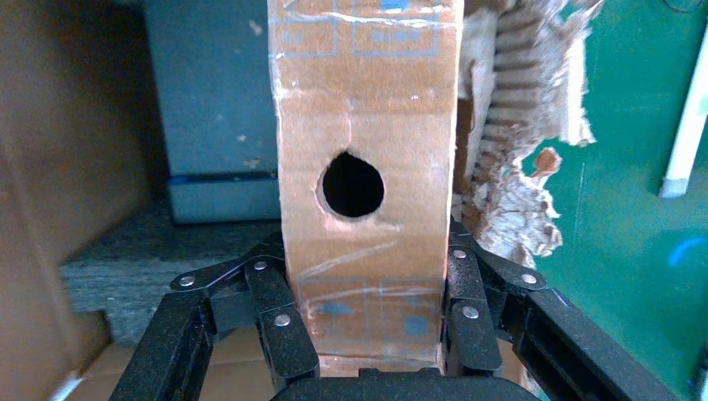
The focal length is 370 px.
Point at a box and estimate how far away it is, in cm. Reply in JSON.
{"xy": [365, 53], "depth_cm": 9.2}
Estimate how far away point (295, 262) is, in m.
0.110
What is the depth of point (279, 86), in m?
0.096
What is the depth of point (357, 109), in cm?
9.6
